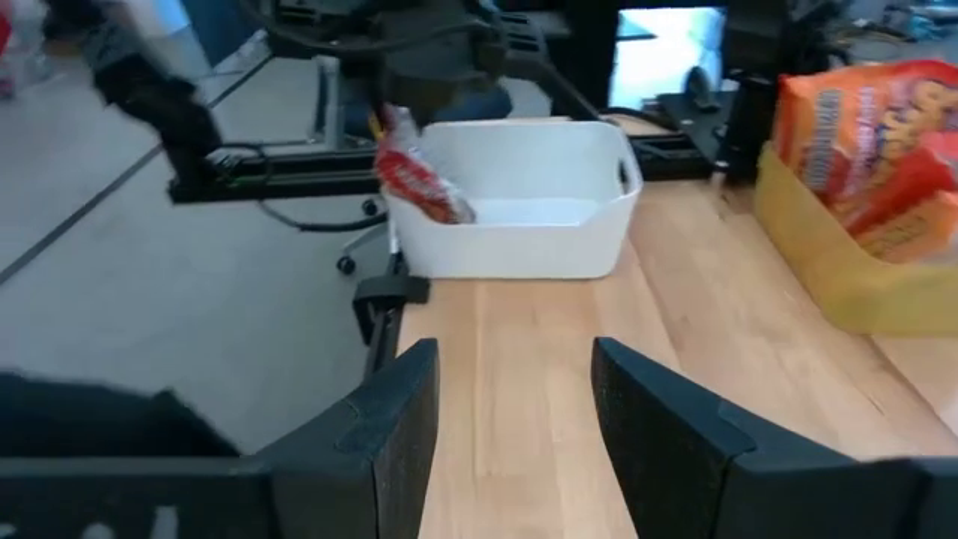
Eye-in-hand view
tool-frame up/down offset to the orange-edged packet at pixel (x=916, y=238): Down 0.9 inches
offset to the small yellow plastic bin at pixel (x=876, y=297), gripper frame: Right 9.7 inches, down 2.7 inches, forward 7.5 inches
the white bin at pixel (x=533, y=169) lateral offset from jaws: Right 1.8 inches
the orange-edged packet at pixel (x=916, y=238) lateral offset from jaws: Right 9.5 inches
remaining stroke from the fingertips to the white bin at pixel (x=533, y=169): 15.7 inches
